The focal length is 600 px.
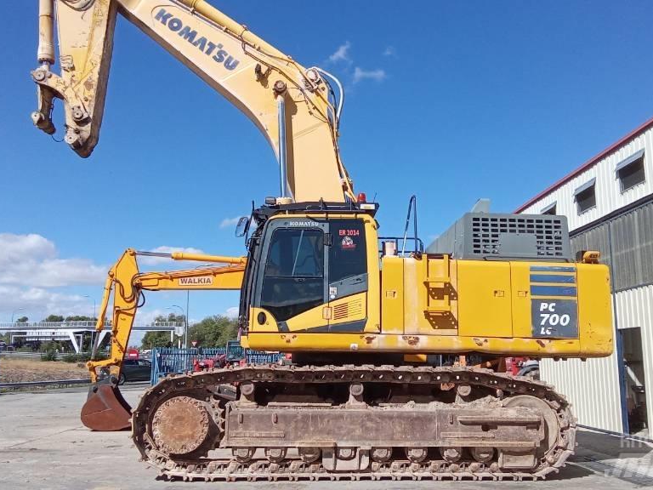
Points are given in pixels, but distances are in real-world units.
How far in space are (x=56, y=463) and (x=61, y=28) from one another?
697 centimetres

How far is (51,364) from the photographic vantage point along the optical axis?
5750 centimetres

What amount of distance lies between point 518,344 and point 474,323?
66 centimetres

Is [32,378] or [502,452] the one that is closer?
[502,452]

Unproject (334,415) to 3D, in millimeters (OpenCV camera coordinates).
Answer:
(107, 2194, 7754)

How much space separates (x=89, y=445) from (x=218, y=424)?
190 inches

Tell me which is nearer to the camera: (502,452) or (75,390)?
(502,452)

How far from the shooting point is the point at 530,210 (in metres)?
18.3

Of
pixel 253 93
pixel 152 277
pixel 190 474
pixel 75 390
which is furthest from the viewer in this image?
pixel 75 390

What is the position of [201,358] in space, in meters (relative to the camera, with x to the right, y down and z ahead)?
(-5.82, 5.32, 28.42)

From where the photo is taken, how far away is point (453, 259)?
8.42 meters

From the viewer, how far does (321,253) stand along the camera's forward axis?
26.6 ft

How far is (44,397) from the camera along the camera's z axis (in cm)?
2459

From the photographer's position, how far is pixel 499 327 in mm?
8099

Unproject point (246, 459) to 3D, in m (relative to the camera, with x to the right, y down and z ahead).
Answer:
(-1.03, 2.77, 7.80)

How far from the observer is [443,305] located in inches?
317

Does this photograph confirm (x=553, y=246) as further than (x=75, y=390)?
No

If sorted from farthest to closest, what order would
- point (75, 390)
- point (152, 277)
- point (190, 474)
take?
point (75, 390), point (152, 277), point (190, 474)

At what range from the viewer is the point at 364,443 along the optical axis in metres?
7.69

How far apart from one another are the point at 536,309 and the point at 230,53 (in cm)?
642

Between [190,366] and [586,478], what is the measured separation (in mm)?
22736

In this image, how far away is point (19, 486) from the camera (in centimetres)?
775

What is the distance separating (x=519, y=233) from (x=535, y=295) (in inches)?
39.3
